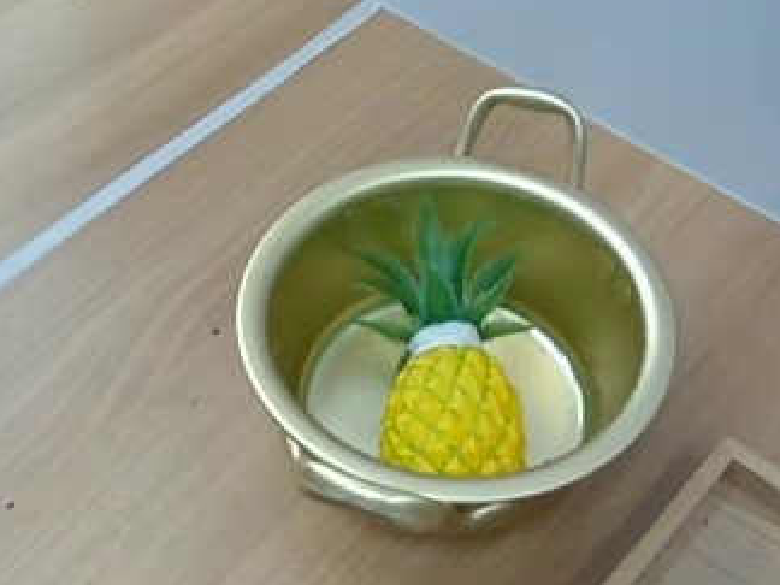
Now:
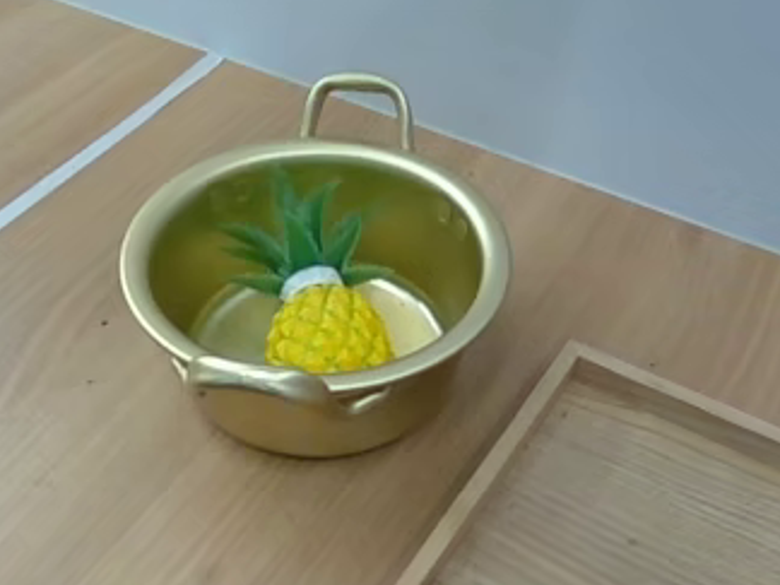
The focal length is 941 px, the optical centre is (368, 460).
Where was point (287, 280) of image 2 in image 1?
[419, 331]
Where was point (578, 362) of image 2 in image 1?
[733, 465]
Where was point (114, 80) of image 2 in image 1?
[258, 23]
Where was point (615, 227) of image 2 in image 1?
out of view
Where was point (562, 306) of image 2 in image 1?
[722, 376]
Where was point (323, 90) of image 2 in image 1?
[488, 103]
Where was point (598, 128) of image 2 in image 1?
out of view
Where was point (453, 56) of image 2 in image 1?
[644, 52]
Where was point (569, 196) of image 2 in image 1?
[750, 232]
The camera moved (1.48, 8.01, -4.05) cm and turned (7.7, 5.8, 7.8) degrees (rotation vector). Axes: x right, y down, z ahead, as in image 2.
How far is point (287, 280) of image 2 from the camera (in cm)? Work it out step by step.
Same point in image 1: (419, 331)
Lens distortion: small
Corrected for the turn = (419, 331) rotated by (-7.7, -5.8, -7.8) degrees = (315, 459)
Disparity in y = 459 - 280 = 179 px
Pixels from centre = 459 - 460 = -1 px
Depth = (focal length * move down - pixels from centre * move ahead) / disparity = (941 * 8.01 - (-1) * (-4.05)) / 179 = (7537.41 - 4.05) / 179 = 7533.36 / 179 = 42.1 cm
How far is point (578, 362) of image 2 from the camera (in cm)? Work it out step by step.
Same point in image 1: (733, 465)
Lens distortion: small
Corrected for the turn = (733, 465) rotated by (-7.7, -5.8, -7.8) degrees = (635, 548)
Disparity in y = 548 - 362 = 186 px
Pixels from centre = 548 - 460 = 88 px
Depth = (focal length * move down - pixels from centre * move ahead) / disparity = (941 * 8.01 - 88 * (-4.05)) / 186 = (7537.41 - (-356.4)) / 186 = 7893.81 / 186 = 42.4 cm
